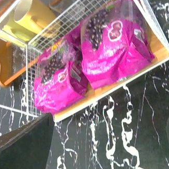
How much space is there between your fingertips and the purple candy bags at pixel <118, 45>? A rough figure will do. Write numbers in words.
Two hundred twelve millimetres
